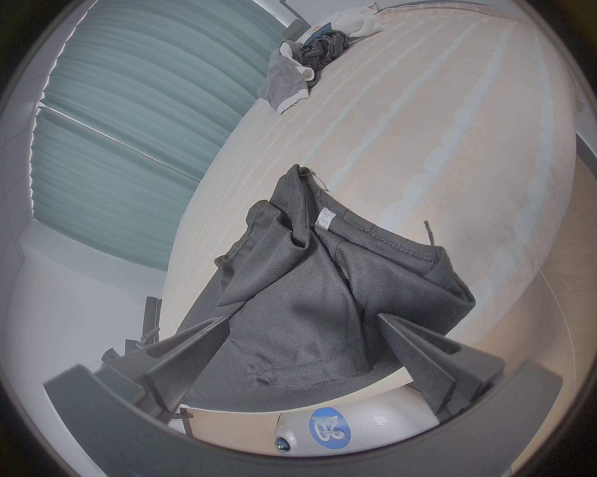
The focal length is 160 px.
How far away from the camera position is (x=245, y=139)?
52.6 centimetres

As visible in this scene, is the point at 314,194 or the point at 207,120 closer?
the point at 314,194

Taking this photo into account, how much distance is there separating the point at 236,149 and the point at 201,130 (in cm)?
110.2

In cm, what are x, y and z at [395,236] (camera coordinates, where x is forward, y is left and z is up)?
(9.9, -6.5, 0.1)

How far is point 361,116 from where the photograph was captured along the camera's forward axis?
0.159m

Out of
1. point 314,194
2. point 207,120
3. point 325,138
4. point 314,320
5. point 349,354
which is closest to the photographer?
point 349,354

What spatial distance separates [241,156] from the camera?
0.447 meters

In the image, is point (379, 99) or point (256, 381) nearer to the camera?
point (256, 381)

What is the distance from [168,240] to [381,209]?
8.036ft

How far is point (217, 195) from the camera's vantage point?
1.581 ft

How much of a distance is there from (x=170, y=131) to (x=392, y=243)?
1.827 meters

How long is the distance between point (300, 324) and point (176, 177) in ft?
6.220

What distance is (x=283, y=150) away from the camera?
0.263 metres

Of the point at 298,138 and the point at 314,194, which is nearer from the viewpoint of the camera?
the point at 314,194

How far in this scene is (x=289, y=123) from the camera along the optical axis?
0.962 ft

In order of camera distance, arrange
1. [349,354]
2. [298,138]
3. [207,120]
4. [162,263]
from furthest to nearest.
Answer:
[162,263]
[207,120]
[298,138]
[349,354]

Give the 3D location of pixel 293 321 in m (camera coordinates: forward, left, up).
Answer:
(0.120, 0.004, -0.066)

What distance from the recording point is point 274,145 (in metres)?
0.300

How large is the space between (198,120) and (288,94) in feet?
4.502

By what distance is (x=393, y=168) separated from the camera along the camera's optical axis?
0.115 m

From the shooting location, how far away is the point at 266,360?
0.122 m

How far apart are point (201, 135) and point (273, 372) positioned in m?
1.766

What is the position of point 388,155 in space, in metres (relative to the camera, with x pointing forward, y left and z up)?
(0.121, -0.080, 0.073)
